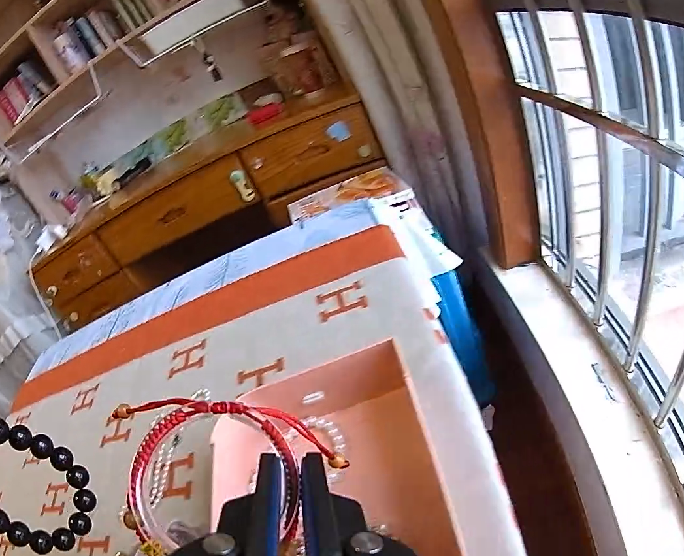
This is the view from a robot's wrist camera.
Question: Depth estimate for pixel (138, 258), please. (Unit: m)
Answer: Depth: 1.102 m.

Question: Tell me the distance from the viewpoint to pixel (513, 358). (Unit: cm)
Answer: The camera is 96.5 cm from pixel (513, 358).

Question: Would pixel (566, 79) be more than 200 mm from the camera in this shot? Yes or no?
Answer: yes

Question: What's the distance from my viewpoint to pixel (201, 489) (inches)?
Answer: Approximately 10.1 in.

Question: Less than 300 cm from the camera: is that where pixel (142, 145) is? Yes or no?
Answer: yes

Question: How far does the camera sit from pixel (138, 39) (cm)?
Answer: It's 96.3 cm away.

